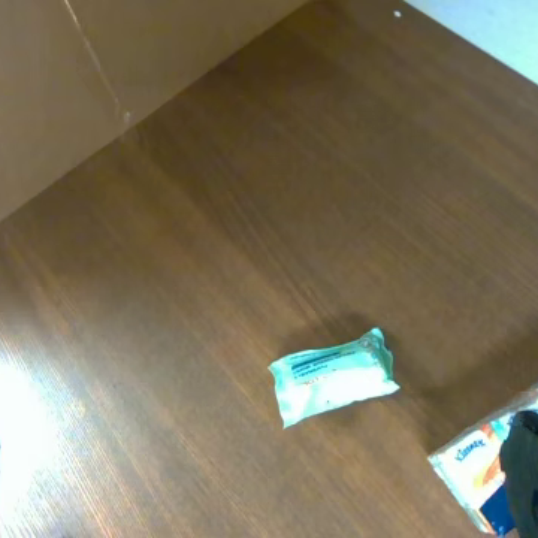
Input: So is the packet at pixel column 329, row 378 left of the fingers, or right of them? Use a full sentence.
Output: Aligning the TCP with the packet at pixel column 329, row 378 requires a shift to the right.
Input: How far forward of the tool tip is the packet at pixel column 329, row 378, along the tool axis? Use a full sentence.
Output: Measured along the approach axis, the fingertips are short of the packet at pixel column 329, row 378 by 28.4 centimetres.
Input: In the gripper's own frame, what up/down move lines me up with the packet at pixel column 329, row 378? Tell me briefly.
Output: Move the gripper 21.1 centimetres down.
